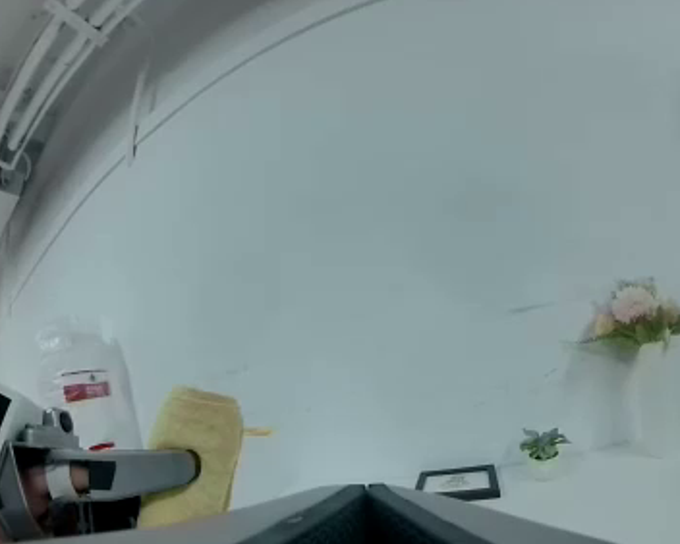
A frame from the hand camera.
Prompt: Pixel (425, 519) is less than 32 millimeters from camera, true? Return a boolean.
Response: false

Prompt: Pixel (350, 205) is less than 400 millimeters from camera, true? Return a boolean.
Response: false

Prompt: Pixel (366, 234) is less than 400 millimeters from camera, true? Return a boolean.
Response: false

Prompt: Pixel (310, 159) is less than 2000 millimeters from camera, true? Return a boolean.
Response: true

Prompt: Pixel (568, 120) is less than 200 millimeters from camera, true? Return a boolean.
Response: false

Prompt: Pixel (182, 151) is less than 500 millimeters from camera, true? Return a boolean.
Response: false

